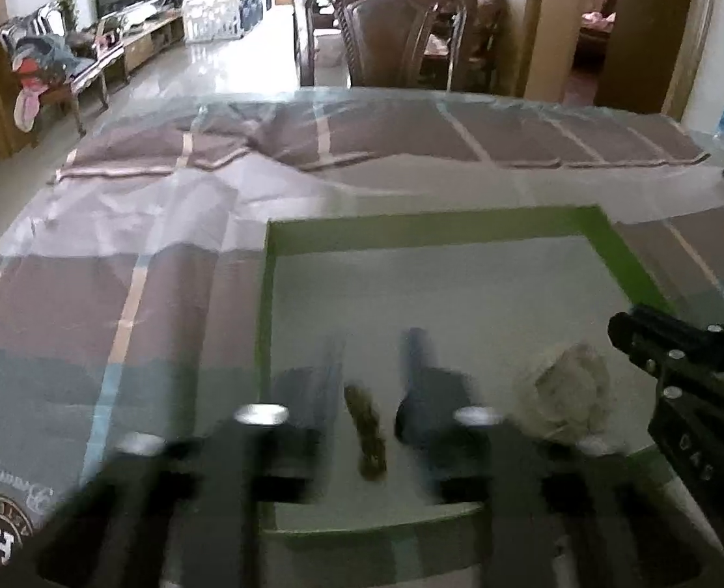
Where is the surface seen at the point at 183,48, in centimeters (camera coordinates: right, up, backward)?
(-203.7, 266.9, -354.3)

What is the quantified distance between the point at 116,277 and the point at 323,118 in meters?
0.373

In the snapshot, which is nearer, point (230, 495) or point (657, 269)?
point (230, 495)

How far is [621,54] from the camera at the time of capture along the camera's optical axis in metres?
2.273

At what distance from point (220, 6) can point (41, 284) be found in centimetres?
466.1

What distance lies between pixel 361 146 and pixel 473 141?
162 millimetres

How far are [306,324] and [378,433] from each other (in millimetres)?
99

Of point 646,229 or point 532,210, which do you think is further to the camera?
point 646,229

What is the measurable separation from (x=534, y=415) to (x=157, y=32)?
4.707 meters

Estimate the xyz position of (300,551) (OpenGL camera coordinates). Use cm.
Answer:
(-3.5, -15.2, -19.7)

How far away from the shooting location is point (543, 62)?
1800 mm

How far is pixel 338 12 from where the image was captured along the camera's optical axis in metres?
0.774

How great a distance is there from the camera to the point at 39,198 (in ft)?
1.320

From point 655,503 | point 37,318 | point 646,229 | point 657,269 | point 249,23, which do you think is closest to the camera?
point 655,503

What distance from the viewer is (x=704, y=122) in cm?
75.7

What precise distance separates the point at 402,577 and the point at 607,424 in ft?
0.532

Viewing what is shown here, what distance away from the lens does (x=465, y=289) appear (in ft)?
1.018

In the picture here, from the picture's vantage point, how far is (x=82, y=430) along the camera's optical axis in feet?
0.750

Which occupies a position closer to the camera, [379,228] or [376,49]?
[379,228]

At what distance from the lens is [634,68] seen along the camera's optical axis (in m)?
2.185

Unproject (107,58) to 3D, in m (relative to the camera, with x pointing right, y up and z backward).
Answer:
(-2.120, 1.822, -2.356)

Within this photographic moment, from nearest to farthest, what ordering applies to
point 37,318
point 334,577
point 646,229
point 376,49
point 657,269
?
point 334,577
point 37,318
point 657,269
point 646,229
point 376,49

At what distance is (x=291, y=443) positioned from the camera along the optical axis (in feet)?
0.256
